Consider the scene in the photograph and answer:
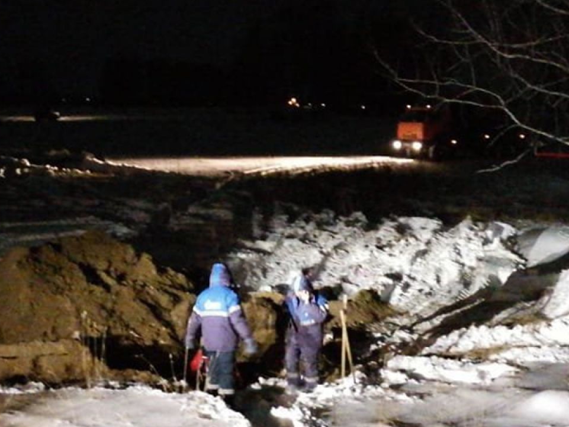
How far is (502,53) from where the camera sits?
12642 mm

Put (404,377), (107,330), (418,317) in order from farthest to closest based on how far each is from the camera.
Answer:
1. (418,317)
2. (107,330)
3. (404,377)

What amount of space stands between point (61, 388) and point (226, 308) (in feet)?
5.75

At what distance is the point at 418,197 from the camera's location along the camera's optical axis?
23.5 m

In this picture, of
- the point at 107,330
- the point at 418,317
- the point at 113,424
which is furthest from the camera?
the point at 418,317

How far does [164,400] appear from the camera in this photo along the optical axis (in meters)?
8.51

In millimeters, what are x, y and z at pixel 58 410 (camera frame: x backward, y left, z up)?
(-8112, 1865, -1626)

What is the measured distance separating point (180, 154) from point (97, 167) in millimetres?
8306

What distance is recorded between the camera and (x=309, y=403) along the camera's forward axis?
856 centimetres

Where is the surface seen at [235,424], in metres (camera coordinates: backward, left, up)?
(-7.85, 0.39, -1.68)

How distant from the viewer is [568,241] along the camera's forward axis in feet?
54.5

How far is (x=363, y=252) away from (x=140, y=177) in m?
11.0

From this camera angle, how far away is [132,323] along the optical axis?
11.6 metres

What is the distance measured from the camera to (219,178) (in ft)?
85.9

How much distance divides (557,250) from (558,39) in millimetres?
4268

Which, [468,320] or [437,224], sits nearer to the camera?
[468,320]

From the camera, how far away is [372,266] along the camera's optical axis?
15424 millimetres

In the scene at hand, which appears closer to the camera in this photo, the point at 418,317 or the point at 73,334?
the point at 73,334

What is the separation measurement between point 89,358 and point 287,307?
2.08 metres

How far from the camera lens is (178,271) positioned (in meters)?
14.3

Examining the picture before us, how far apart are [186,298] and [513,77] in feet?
16.4

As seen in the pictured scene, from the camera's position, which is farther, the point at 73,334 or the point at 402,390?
the point at 73,334

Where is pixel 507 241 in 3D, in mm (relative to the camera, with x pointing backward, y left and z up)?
(-17123, -3836, -492)
